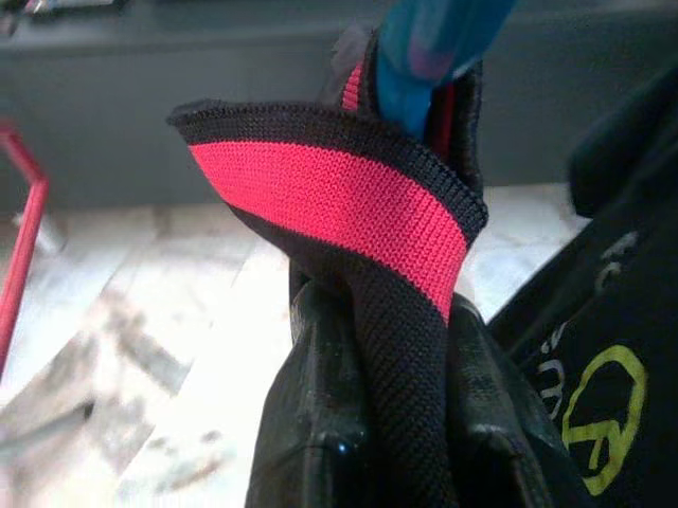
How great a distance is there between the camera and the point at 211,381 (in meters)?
0.843

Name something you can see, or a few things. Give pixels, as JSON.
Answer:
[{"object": "blue hanger", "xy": [423, 48]}]

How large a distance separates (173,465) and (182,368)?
182 mm

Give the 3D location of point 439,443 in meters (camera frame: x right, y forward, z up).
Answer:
(0.013, 0.057, -0.025)

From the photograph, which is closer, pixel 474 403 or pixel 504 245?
pixel 474 403

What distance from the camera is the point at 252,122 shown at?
6.9cm

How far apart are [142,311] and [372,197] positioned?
1.008 m

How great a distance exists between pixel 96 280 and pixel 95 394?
0.294m

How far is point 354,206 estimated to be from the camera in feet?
0.211

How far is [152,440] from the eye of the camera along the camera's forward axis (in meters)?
0.774

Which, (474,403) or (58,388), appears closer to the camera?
(474,403)

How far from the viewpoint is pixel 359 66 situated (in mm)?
69

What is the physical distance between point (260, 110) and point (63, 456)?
936 mm

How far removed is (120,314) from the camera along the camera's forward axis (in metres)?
0.949

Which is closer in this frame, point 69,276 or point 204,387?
point 204,387

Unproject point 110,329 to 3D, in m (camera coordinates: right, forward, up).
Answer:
(-0.506, 0.926, -0.162)

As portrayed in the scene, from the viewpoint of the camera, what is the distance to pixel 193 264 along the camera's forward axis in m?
1.035

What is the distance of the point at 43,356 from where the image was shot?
0.891 metres
